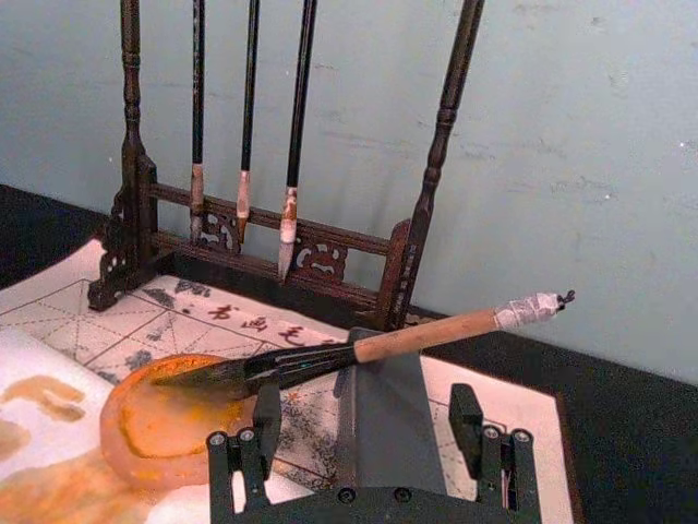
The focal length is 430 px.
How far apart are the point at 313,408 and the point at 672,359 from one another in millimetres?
349

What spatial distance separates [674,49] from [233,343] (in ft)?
1.356

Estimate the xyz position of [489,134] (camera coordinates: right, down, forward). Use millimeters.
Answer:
(128, -115, 385)

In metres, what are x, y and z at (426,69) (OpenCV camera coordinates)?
(0.072, -0.173, 0.382)

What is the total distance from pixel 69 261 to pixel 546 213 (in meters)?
0.475

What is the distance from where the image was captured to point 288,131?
448 mm

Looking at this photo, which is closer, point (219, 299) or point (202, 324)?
point (202, 324)

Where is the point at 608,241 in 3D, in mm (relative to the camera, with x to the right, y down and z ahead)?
(237, -19, 387)

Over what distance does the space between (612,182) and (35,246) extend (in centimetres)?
58.4

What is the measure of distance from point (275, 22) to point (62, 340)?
0.339 metres

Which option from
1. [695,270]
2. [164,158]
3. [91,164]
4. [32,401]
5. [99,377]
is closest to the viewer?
[32,401]

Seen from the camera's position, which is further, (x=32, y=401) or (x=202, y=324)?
(x=202, y=324)

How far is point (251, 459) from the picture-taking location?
129mm

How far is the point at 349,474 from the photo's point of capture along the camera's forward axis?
7.73 inches

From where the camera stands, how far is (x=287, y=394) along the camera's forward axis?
315 millimetres

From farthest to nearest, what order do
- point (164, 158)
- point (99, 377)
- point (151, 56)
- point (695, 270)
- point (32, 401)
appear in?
1. point (164, 158)
2. point (151, 56)
3. point (695, 270)
4. point (99, 377)
5. point (32, 401)

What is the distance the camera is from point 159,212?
0.538m

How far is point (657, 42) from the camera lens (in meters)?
0.323

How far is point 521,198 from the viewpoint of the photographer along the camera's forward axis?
39.6 cm

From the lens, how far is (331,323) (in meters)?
0.403

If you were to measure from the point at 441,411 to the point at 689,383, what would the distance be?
0.895 ft

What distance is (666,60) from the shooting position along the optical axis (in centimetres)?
32.5

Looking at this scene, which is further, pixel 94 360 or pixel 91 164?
pixel 91 164
